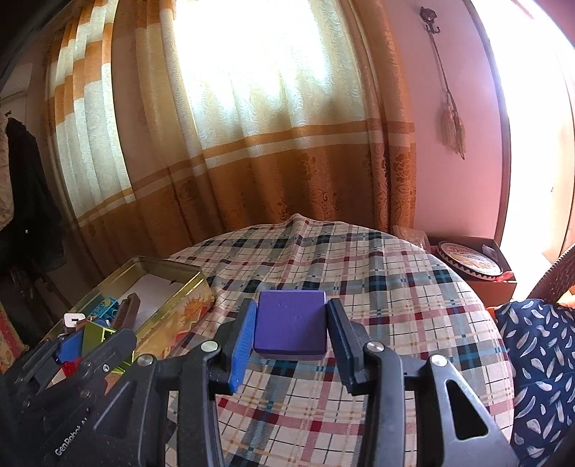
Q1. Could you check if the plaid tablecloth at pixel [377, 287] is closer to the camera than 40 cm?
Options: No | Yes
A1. Yes

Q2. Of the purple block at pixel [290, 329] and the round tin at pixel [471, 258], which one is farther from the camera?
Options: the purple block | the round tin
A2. the round tin

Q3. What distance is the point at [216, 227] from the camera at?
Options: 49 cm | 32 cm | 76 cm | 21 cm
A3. 76 cm

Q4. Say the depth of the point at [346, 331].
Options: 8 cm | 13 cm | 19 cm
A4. 8 cm

